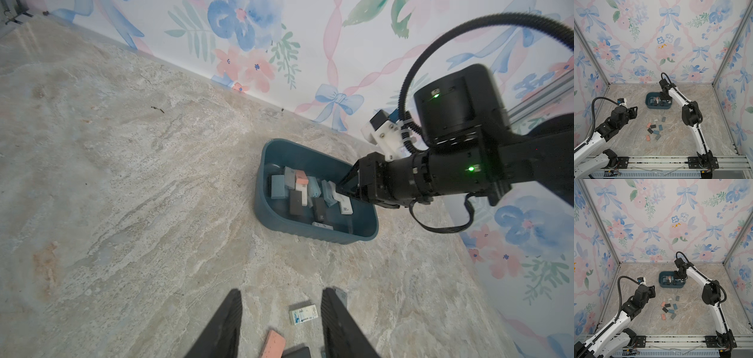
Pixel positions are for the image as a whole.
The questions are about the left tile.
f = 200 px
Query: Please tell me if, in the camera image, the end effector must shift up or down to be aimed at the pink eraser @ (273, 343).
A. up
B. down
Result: B
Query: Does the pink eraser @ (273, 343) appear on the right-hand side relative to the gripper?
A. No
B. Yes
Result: A
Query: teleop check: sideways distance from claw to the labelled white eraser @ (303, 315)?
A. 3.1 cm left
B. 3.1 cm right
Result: B
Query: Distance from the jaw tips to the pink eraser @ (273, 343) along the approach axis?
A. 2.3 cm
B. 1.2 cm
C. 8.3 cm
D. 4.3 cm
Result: C
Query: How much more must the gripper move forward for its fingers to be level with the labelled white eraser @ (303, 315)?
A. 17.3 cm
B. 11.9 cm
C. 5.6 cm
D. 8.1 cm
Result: B
